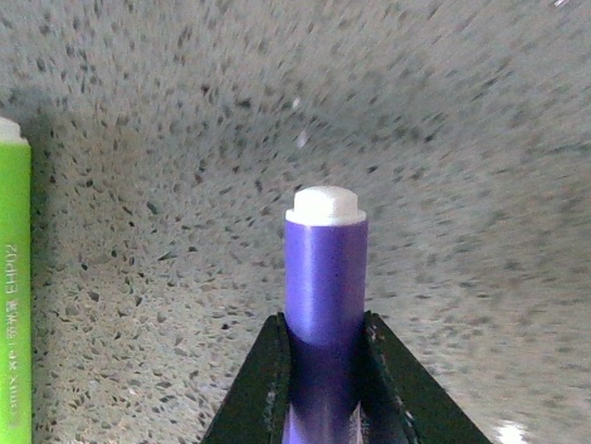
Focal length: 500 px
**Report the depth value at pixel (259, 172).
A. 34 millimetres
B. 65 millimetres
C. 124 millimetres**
C.

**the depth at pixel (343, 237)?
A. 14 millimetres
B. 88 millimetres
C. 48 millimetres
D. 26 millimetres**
B.

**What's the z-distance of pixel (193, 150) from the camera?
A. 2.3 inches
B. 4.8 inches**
B.

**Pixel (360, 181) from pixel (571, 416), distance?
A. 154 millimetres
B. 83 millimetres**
B.

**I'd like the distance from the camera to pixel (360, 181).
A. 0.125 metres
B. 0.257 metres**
A.

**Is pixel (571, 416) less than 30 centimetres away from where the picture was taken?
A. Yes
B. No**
A.

